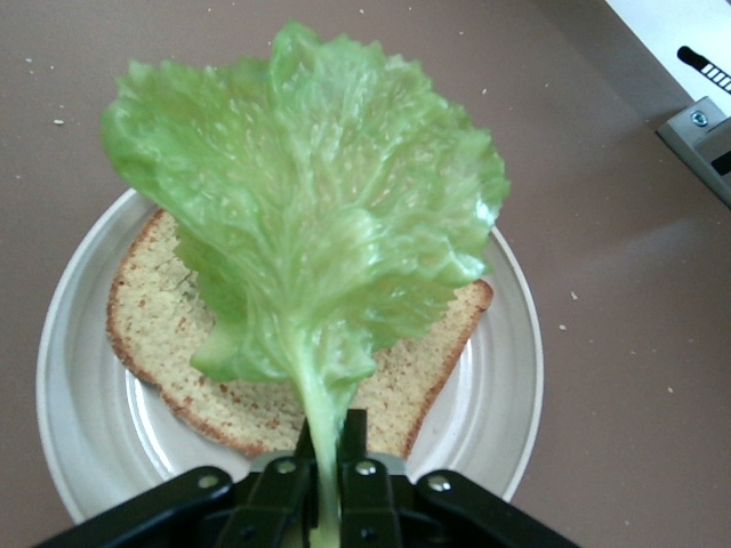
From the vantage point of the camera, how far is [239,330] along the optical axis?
0.452ft

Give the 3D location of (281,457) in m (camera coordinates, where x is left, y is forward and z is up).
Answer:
(0.024, 0.124, -0.051)

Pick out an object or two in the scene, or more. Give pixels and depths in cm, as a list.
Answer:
- crinkly green lettuce leaf [314, 216]: 12.0 cm
- brown bread slice [161, 320]: 17.4 cm

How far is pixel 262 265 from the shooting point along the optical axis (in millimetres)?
123

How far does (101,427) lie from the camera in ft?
0.551

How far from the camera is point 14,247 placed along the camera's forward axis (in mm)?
194

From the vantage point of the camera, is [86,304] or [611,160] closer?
[86,304]

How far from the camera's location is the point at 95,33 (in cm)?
23.2

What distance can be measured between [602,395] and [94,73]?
0.306 m

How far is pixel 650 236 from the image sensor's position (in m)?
0.251

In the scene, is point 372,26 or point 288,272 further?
point 372,26

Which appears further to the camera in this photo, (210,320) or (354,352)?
(210,320)

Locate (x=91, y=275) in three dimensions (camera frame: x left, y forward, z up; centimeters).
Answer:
(11.1, 17.7, 0.0)

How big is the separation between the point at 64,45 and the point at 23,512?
220mm

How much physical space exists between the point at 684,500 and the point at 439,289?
7.26 inches

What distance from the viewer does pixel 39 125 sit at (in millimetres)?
213

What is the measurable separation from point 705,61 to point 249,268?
29.8 centimetres

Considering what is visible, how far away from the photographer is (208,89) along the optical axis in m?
0.119
